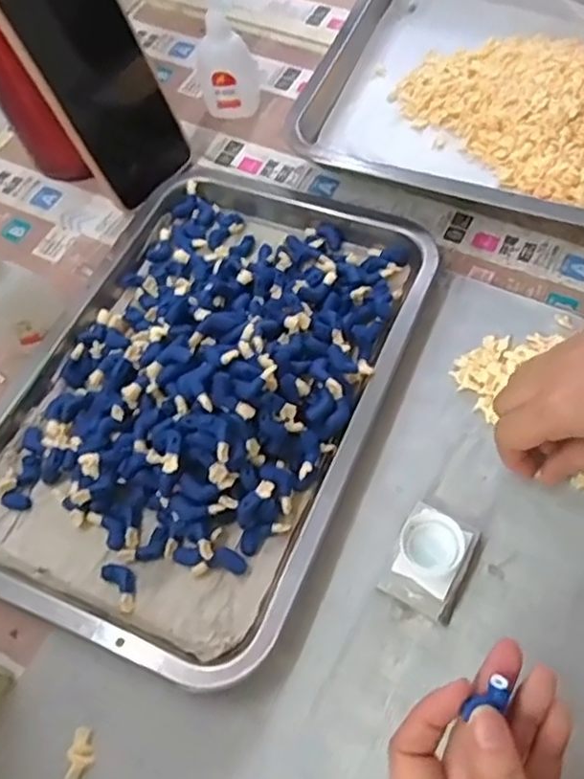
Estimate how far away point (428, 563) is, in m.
0.33
